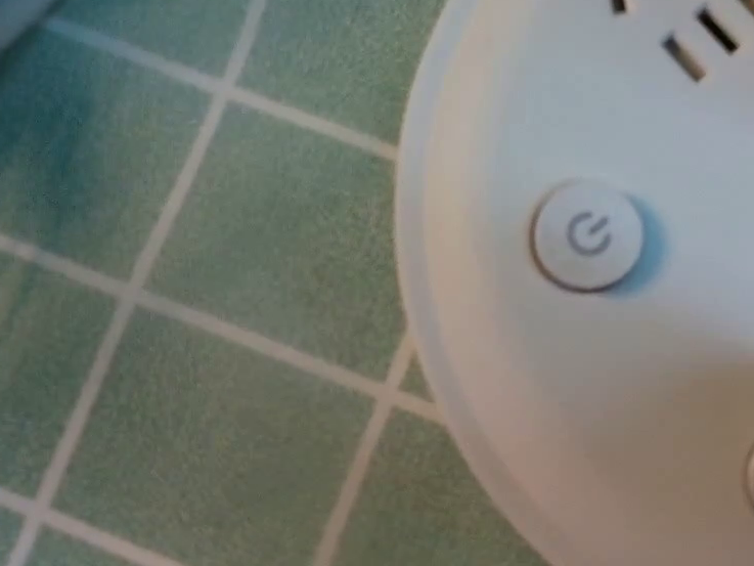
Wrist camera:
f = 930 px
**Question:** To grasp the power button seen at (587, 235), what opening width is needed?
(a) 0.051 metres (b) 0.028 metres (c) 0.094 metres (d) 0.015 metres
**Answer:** d

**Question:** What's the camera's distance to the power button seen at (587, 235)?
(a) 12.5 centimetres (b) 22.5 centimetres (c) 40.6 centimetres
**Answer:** a

